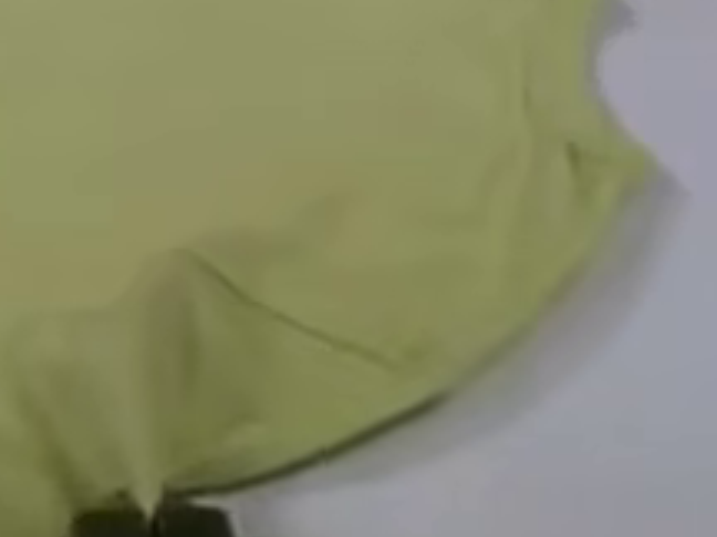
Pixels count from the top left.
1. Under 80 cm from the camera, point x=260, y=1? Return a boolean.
true
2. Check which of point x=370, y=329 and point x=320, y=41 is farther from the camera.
point x=320, y=41
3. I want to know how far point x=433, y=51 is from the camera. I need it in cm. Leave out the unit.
43.7
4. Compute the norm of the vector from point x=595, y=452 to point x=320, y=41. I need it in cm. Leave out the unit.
23.9
